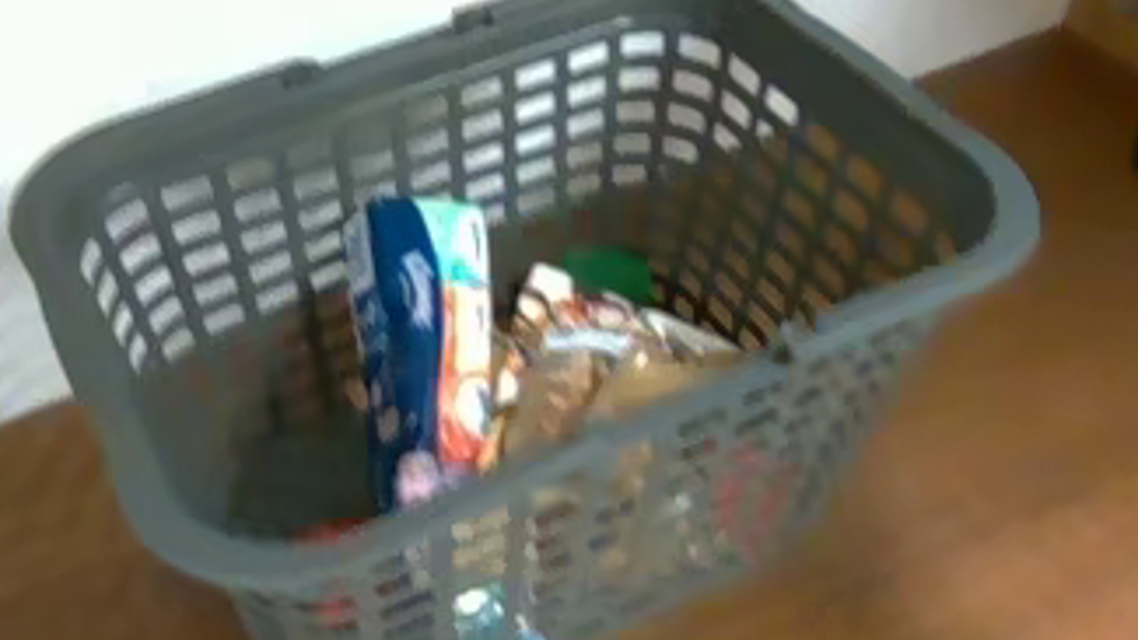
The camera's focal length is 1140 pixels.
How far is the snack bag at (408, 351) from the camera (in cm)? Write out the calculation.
Real size ≈ 7.3 cm
Opposite edges: (363, 354), (493, 347)
Size in pixels = √((493 - 363)² + (354 - 347)²) = 130 px
Depth = focal length × real size / size in pixels = 1140 × 7.3 / 130 = 64.0 cm
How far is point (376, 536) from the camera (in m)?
0.413
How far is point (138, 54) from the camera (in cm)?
67.0
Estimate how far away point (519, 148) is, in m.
0.701
